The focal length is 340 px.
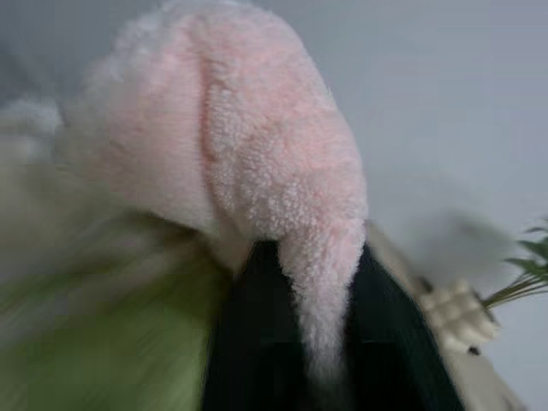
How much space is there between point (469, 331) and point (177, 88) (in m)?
0.58

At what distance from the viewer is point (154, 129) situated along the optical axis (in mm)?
75

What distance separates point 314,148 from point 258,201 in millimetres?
16

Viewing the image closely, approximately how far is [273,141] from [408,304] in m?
0.04

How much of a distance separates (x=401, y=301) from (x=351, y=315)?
10 millimetres

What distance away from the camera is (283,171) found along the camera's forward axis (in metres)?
0.07

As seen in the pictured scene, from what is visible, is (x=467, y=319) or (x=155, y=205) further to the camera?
(x=467, y=319)

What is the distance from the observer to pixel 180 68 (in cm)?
7.3

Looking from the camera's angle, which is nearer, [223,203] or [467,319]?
[223,203]

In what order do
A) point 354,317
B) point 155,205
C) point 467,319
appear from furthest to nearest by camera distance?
point 467,319, point 155,205, point 354,317

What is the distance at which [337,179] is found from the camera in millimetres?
69

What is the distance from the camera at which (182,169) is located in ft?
0.25

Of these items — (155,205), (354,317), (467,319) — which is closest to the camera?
(354,317)

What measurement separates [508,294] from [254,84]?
0.65m

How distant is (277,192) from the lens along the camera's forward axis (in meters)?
0.07

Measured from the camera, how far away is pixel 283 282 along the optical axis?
0.06 m

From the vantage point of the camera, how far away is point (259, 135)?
7.1 centimetres

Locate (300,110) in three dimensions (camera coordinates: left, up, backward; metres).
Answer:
(-0.006, 0.021, -0.074)

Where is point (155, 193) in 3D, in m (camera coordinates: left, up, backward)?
(0.028, 0.003, -0.081)

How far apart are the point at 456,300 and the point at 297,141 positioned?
55.5 centimetres

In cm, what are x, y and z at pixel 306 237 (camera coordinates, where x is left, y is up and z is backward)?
(-0.6, -0.6, -6.4)

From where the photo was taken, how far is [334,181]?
0.224 feet

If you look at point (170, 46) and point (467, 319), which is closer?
point (170, 46)
